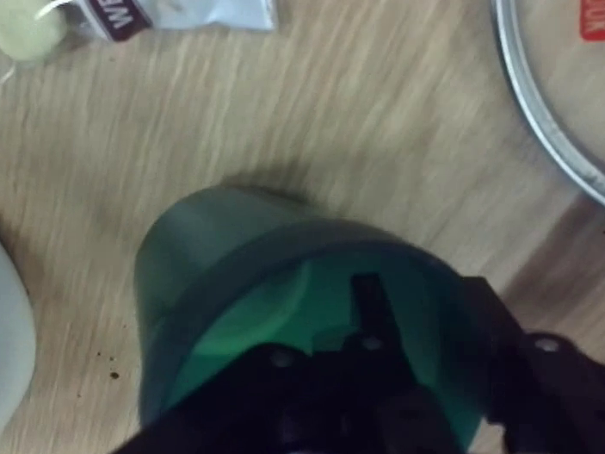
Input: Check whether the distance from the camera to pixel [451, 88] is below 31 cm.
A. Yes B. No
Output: A
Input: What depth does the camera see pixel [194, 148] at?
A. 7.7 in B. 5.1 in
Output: A
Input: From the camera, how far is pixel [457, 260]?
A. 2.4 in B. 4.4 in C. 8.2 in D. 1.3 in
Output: C
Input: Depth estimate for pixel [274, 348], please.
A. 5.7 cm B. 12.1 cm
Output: B
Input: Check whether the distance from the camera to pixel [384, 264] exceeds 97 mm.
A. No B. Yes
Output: B
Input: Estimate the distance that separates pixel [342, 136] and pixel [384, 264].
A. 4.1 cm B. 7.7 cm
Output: A
